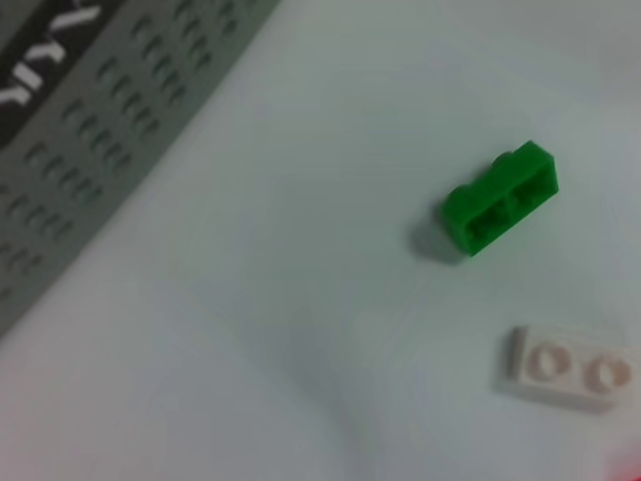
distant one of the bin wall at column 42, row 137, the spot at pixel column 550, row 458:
spot at pixel column 550, row 458
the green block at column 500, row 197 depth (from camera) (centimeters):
22.0
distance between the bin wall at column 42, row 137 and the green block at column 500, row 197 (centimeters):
12.2
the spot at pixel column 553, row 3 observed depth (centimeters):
24.1
